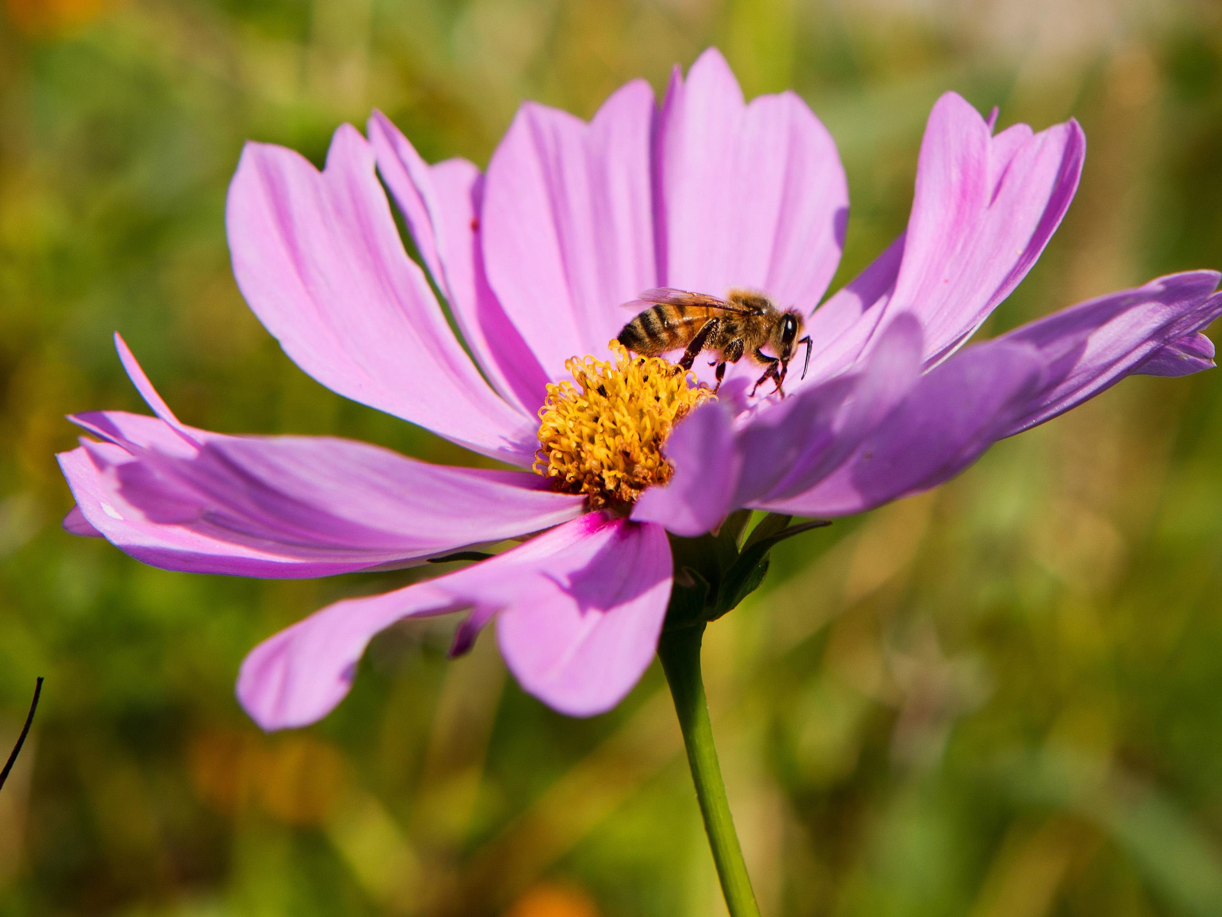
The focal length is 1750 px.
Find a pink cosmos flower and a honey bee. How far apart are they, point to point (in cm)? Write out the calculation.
Pink cosmos flower: pixel (626, 409), depth: about 12.4 cm
Honey bee: pixel (718, 330), depth: about 14.2 cm
Difference in the image plane: about 0.9 cm
Depth difference = 14.2 - 12.4 = 1.8 cm
Straight-line distance = sqrt(difference in the image plane^2 + depth difference^2) = sqrt(0.9^2 + 1.8^2) = 2.0 cm
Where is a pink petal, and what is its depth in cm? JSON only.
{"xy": [288, 497], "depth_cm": 9.2}
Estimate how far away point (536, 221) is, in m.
0.14
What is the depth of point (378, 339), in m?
0.12
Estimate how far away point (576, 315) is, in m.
0.14
